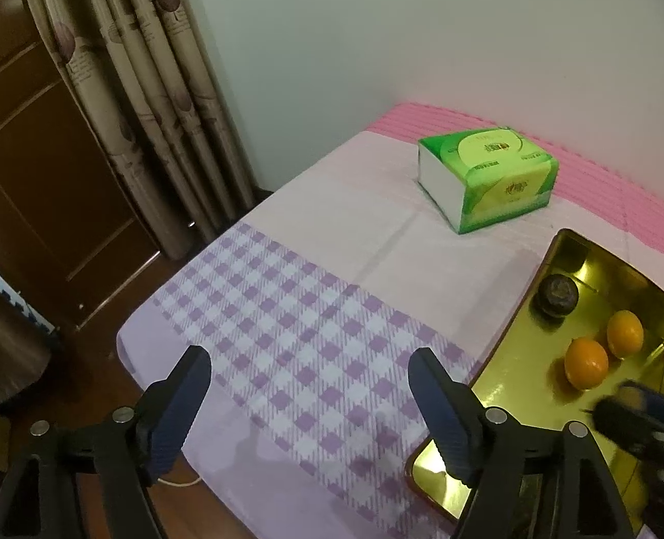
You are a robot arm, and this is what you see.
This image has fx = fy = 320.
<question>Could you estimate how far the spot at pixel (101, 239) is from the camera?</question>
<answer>Around 36.0 inches.</answer>
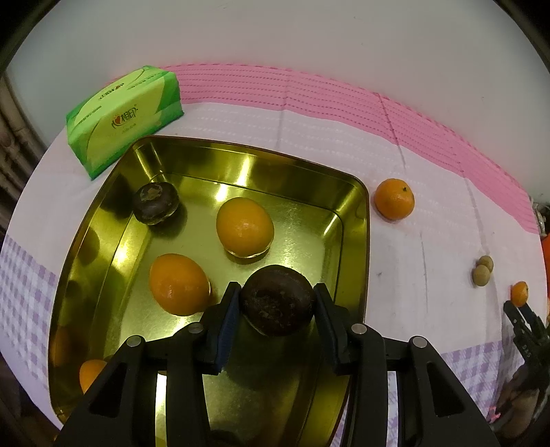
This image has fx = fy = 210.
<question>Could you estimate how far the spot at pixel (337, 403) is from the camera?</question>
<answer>Around 3.1 inches.</answer>
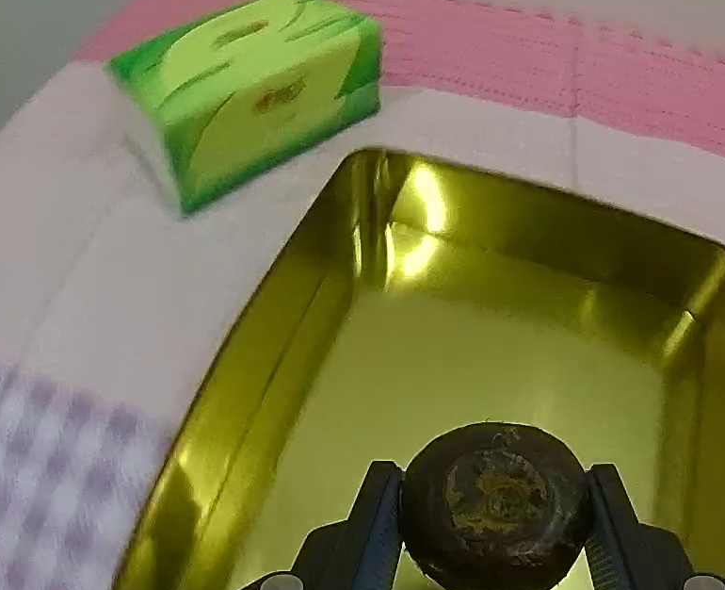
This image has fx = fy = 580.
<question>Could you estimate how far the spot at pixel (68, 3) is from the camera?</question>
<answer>Around 21.5 inches.</answer>
